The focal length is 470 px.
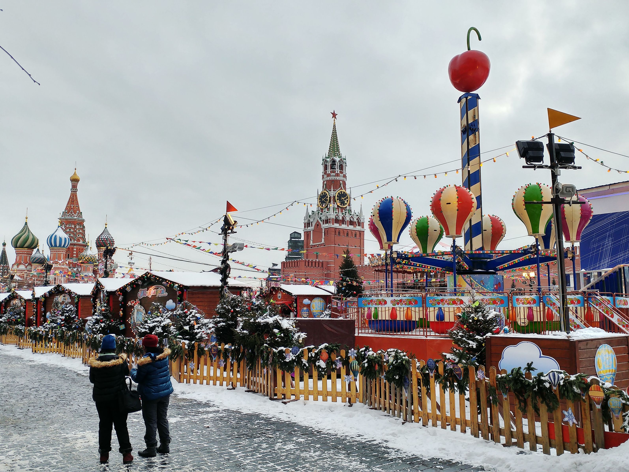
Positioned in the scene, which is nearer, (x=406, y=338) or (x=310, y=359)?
(x=310, y=359)

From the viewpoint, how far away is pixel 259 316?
12.3 metres

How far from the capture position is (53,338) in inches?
923

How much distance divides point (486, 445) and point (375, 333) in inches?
299

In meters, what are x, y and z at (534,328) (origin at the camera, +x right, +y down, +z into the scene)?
(6.66, 2.79, 14.11)

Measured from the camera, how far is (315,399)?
33.6ft

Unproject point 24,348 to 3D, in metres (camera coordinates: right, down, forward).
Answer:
(-17.07, 6.63, 27.42)

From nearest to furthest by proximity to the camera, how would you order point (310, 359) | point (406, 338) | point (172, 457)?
point (172, 457), point (310, 359), point (406, 338)

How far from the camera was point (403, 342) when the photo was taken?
13.0 metres

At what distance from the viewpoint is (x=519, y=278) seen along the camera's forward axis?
29.0 meters

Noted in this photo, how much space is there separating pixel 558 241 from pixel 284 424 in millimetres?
5903

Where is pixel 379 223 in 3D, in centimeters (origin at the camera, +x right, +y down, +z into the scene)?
(291, -55, 2092)

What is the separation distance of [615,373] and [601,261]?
29.8 metres

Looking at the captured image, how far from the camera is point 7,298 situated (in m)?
39.2

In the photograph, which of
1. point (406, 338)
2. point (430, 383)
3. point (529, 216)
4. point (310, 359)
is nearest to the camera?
point (430, 383)

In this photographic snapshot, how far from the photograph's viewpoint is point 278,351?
423 inches

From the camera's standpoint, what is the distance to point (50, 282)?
203 ft

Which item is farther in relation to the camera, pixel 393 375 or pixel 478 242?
pixel 478 242

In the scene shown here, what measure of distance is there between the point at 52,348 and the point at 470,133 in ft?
76.1

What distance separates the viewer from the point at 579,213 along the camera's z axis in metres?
19.7

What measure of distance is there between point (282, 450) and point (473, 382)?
3.13 metres

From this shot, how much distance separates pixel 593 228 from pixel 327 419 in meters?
32.2

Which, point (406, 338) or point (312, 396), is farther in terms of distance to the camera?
point (406, 338)
